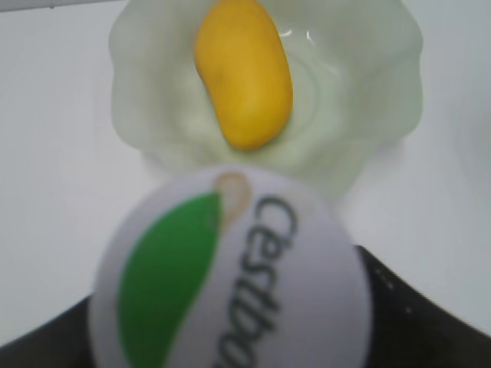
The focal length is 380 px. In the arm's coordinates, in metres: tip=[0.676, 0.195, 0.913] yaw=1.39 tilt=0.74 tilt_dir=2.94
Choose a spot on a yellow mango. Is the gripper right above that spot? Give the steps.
Yellow mango: pixel (239, 53)
Spot straight below the gripper: (244, 293)
Offset right in the image ≈ -0.006 m
Offset up in the image ≈ 0.142 m
Image right, in the arm's axes = (cos(yaw), sin(yaw)) = (cos(1.39), sin(1.39)) = (0.180, 0.984)
Image up, in the arm's axes = (-sin(yaw), cos(yaw)) = (-0.984, 0.180)
Move = offset right × image right + offset up × image up = -0.006 × (0.180, 0.984) + 0.142 × (-0.984, 0.180) = (-0.141, 0.020) m
Goal = tip + move = (0.676, 0.195) + (-0.141, 0.020) = (0.535, 0.215) m
Distance to move = √((-0.141)² + 0.020²) = 0.142 m
Lined up (within 0.02 m)? 0.142 ≥ 0.02, so no
